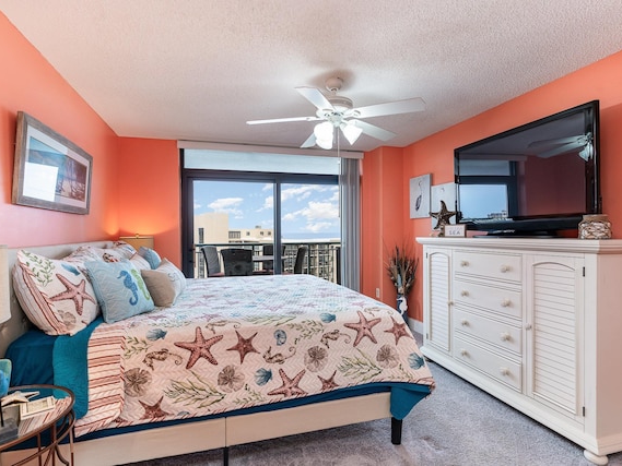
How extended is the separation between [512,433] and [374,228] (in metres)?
2.93

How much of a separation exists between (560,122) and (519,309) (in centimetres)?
127

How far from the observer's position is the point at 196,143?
4048 millimetres

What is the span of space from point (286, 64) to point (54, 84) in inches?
62.7

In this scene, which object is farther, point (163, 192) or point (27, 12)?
point (163, 192)

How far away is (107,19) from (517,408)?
3.39 metres

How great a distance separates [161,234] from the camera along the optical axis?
4006mm

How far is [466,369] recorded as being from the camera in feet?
9.00

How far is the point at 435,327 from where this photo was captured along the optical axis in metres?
3.16

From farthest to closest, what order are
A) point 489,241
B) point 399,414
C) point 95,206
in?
point 95,206
point 489,241
point 399,414

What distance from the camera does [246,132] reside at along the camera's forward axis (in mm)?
3743

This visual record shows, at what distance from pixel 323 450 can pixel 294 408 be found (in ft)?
1.16

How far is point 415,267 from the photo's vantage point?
4.26 meters

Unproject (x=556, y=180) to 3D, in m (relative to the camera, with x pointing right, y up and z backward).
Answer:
(1.68, 0.36, -2.32)

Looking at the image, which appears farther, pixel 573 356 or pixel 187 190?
pixel 187 190

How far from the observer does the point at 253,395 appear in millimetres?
1676

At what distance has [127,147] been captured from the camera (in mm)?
3901

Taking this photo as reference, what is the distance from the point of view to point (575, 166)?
2187mm

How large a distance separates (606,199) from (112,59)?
11.0 ft

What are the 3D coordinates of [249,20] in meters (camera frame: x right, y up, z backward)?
(-0.33, 1.13, -1.77)

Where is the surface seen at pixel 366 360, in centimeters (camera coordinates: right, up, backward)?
(31, -71, -187)

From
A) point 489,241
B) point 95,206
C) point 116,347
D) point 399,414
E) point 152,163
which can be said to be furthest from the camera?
point 152,163

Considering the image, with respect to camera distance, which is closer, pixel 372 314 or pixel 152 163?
pixel 372 314
